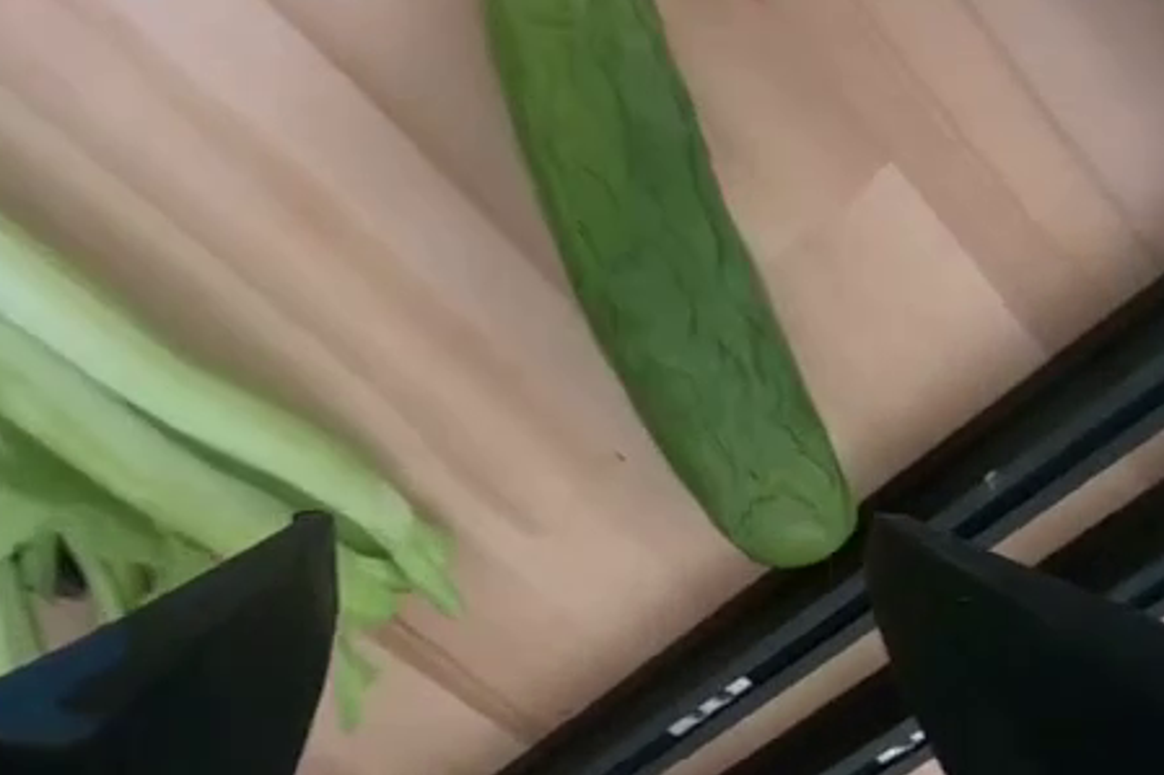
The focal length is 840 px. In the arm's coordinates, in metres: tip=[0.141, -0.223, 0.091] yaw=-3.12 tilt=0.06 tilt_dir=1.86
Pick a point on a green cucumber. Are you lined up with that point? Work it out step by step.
Green cucumber: pixel (659, 239)
Going straight down, the gripper lands at: (576, 311)
Offset right in the picture ≈ 0.014 m
Offset up in the picture ≈ 0.025 m
Picture right, in the arm's axes = (cos(yaw), sin(yaw)) = (cos(-3.12), sin(-3.12)) = (-1.000, -0.022)
Picture up, in the arm's axes = (-sin(yaw), cos(yaw)) = (0.022, -1.000)
Move = offset right × picture right + offset up × picture up = 0.014 × (-1.000, -0.022) + 0.025 × (0.022, -1.000) = (-0.013, -0.025) m
Goal = tip + move = (0.141, -0.223) + (-0.013, -0.025) = (0.128, -0.248) m
Distance to move = √((-0.013)² + (-0.025)²) = 0.028 m
Lined up (within 0.02 m)? 0.028 ≥ 0.02, so no
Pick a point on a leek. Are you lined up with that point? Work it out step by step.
Leek: pixel (22, 374)
Going straight down, the gripper lands at: (576, 311)
Offset right in the picture ≈ -0.114 m
Offset up in the picture ≈ -0.002 m
Picture right, in the arm's axes = (cos(yaw), sin(yaw)) = (cos(-3.12), sin(-3.12)) = (-1.000, -0.022)
Picture up, in the arm's axes = (-sin(yaw), cos(yaw)) = (0.022, -1.000)
Move = offset right × picture right + offset up × picture up = -0.114 × (-1.000, -0.022) + (-0.002) × (0.022, -1.000) = (0.114, 0.005) m
Goal = tip + move = (0.141, -0.223) + (0.114, 0.005) = (0.255, -0.218) m
Distance to move = √(0.114² + 0.005²) = 0.114 m
Lined up (within 0.02 m)? 0.114 ≥ 0.02, so no
